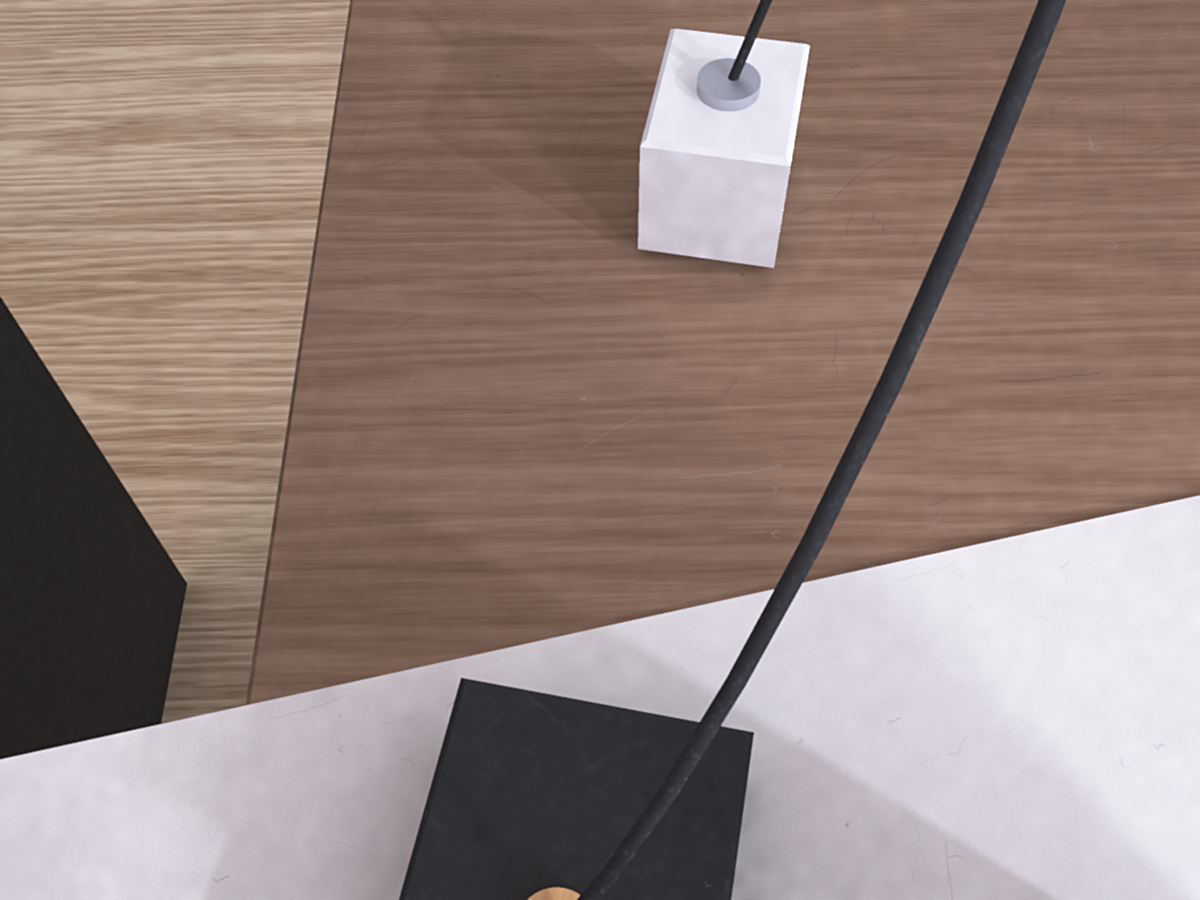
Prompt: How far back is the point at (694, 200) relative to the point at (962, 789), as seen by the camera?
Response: 8.8cm more distance.

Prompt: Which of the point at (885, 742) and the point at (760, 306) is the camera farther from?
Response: I think the point at (760, 306).

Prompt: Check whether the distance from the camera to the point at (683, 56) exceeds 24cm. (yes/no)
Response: yes

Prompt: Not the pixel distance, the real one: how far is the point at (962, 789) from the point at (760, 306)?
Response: They're about 19.2cm apart.

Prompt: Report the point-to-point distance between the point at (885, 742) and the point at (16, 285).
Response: That's roughly 146.5cm.

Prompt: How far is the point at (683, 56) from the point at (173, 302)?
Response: It comes to 120.9cm.

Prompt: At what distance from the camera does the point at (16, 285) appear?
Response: Maybe 153.8cm.

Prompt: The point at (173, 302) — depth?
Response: 151.9cm or so.

